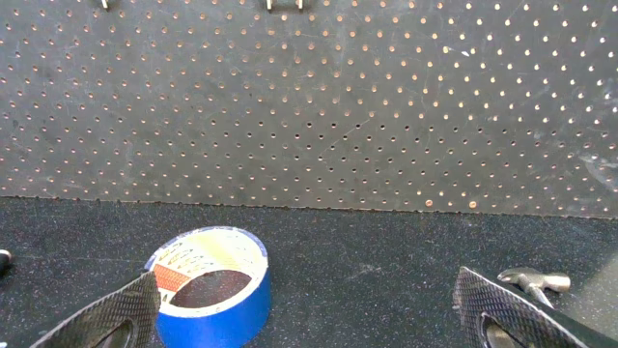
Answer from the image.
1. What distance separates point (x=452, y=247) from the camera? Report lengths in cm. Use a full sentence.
Looking through the camera, point (x=452, y=247) is about 32.7 cm away.
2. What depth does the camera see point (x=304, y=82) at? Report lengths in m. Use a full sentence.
Seen from the camera, point (x=304, y=82) lies at a depth of 0.318 m.
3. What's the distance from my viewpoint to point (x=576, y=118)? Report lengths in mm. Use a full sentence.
Seen from the camera, point (x=576, y=118) lies at a depth of 320 mm.
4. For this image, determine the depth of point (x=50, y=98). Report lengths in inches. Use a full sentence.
Point (x=50, y=98) is at a depth of 13.2 in.
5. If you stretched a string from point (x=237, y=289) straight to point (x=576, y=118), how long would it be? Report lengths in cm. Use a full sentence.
The Euclidean distance from point (x=237, y=289) to point (x=576, y=118) measures 37.5 cm.
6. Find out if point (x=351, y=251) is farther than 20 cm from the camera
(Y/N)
Y
